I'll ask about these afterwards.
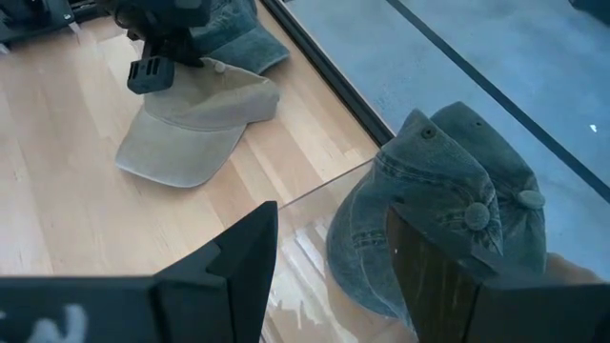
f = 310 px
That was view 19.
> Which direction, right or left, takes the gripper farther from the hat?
right
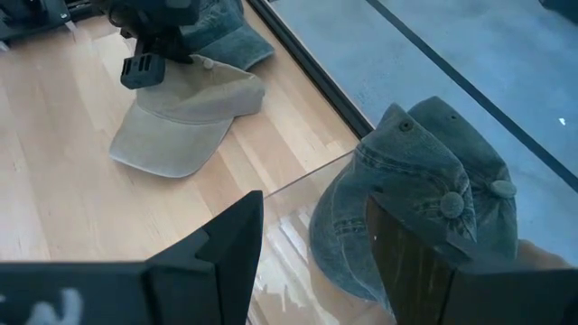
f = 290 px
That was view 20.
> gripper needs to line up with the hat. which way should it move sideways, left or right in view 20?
left
